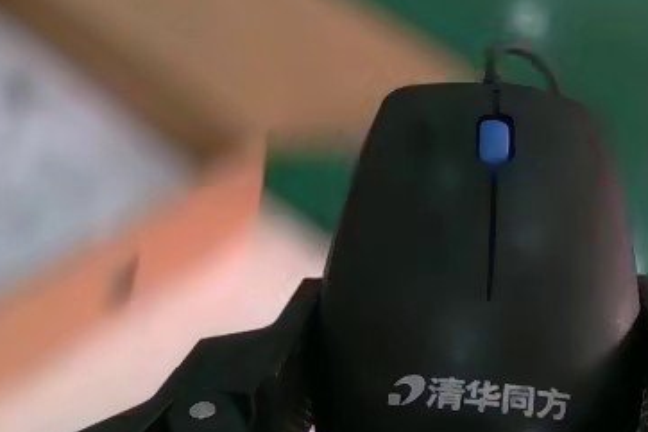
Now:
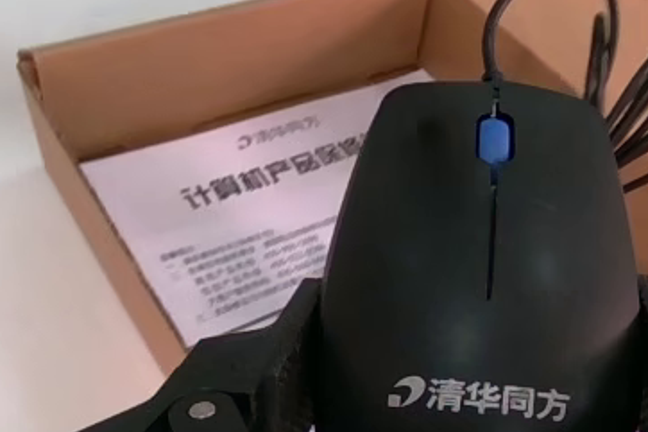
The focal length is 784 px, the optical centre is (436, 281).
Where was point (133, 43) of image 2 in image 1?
out of view
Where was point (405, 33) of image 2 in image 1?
out of view
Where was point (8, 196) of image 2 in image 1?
out of view
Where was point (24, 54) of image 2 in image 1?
out of view
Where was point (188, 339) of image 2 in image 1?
out of view
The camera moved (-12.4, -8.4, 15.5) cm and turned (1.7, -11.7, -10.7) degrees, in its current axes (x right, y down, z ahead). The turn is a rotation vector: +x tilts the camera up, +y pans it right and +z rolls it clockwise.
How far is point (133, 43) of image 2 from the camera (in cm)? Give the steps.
Same point in image 1: out of view, so can't triangulate
Depth by eye ≈ 25.5 cm
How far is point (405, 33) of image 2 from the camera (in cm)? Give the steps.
Same point in image 1: out of view, so can't triangulate
Depth by eye ≈ 33.3 cm
